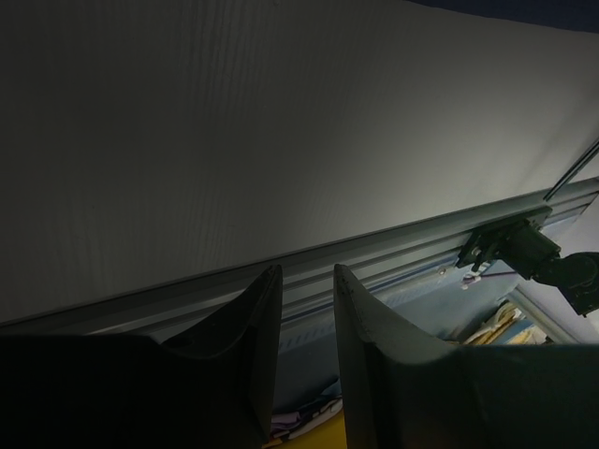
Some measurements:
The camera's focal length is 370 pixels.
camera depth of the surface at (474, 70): 25.3 cm
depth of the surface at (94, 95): 14.1 cm
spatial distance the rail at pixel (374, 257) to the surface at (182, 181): 23.2 cm
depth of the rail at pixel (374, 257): 36.9 cm
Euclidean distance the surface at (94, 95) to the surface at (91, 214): 6.0 cm
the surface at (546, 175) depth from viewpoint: 47.7 cm
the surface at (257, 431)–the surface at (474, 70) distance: 26.5 cm
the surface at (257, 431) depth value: 8.2 cm
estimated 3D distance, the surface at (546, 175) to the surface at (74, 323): 54.0 cm
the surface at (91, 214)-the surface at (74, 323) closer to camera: The surface at (91, 214)
